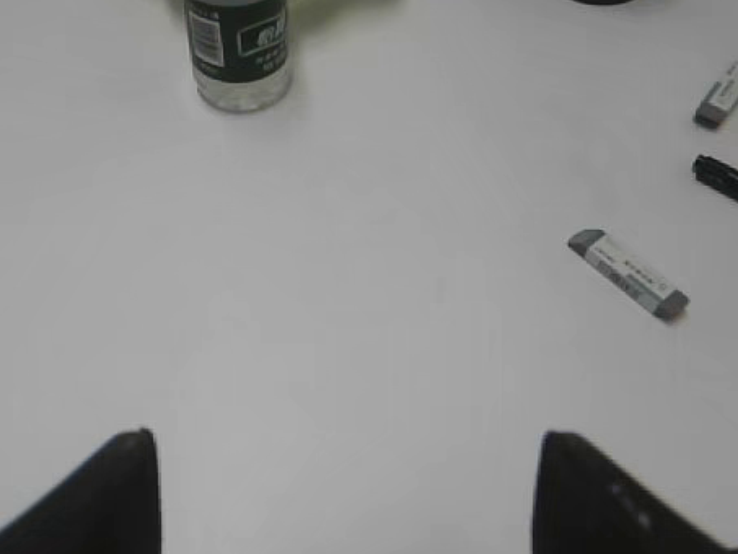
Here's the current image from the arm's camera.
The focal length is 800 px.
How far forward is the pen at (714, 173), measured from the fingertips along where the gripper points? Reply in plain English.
Only counting the approach direction, the pen at (714, 173) is forward of the fingertip plane by 343 millimeters.

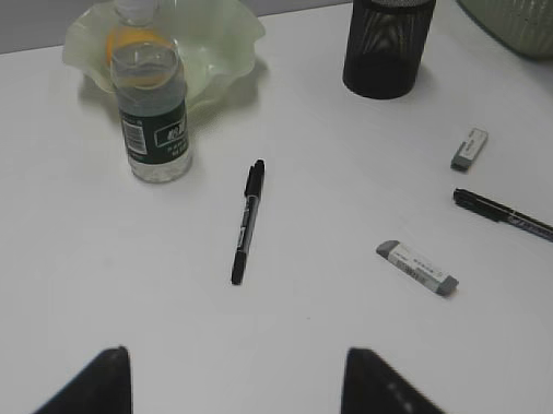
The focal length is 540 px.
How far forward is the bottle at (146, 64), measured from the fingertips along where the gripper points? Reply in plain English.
Only counting the approach direction, the bottle at (146, 64) is forward of the fingertip plane by 346 millimeters.

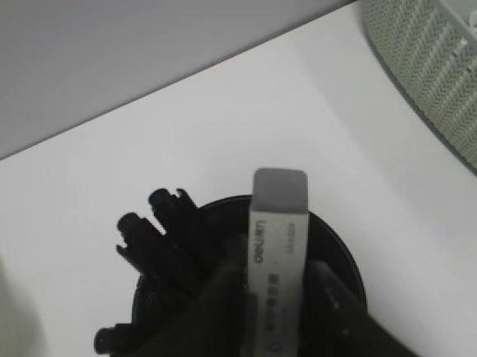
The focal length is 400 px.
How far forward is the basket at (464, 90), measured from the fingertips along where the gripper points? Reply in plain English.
Only counting the approach direction, the basket at (464, 90) is forward of the fingertip plane by 128 millimeters.

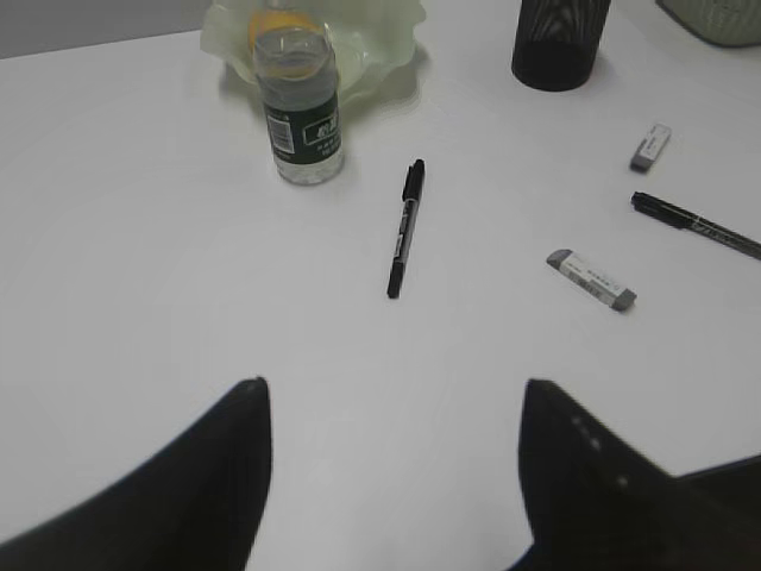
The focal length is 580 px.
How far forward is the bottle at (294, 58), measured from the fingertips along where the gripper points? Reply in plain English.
Only counting the approach direction, the bottle at (294, 58) is forward of the fingertip plane by 339 millimeters.

